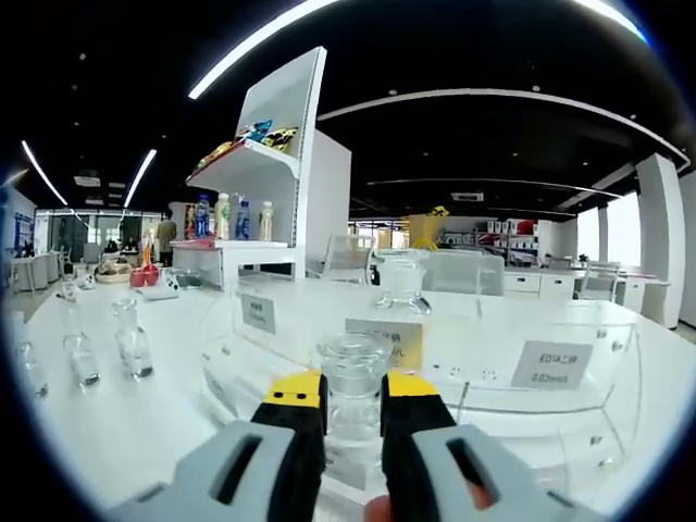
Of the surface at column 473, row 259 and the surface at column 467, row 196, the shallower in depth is the surface at column 473, row 259.
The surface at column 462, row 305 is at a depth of 24.8 in.
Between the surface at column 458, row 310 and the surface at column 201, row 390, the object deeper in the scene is the surface at column 458, row 310.
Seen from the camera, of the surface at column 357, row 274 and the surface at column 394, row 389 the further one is the surface at column 357, row 274.
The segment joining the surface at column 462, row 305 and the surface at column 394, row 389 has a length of 24.6 in.
